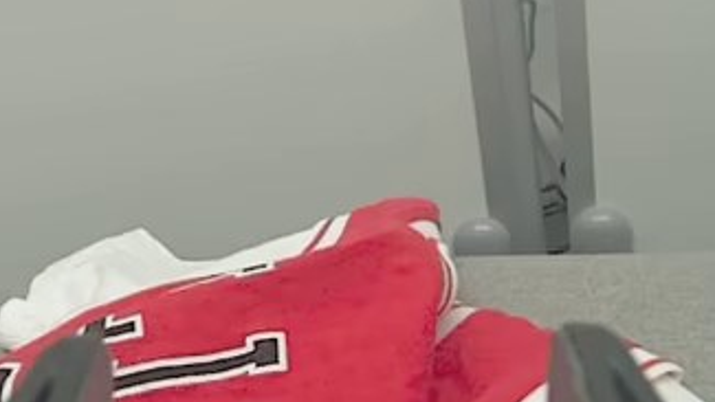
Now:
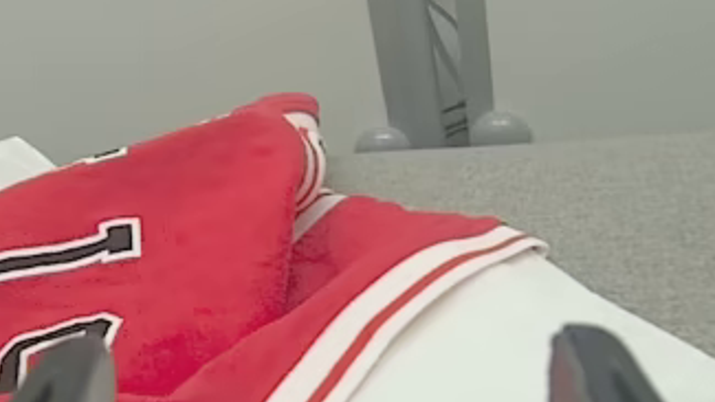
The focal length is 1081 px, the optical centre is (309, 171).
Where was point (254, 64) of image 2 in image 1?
[358, 150]
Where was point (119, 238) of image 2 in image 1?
[266, 351]
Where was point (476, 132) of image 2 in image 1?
[577, 225]
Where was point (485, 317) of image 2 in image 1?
out of view
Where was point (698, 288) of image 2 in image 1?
out of view
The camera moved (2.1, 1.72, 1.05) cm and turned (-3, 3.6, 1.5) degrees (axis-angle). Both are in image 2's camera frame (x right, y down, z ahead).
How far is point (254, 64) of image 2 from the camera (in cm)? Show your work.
Same point in image 1: (358, 150)
Lens distortion: small
Without the rotation = (358, 150) rotated by (3, -3.6, -1.5) degrees = (289, 93)
Shift in x = 289 - 254 = 35 px
Pixels from centre = 289 - 309 = -20 px
Depth = (focal length * move right - pixels from centre * move ahead) / shift = (1081 * 2.1 - (-20) * 1.05) / 35 = (2270.1 - (-21)) / 35 = 2291.1 / 35 = 65.5 cm
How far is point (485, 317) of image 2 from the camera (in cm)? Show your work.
Same point in image 1: out of view, so can't triangulate
Estimated depth: about 27.1 cm
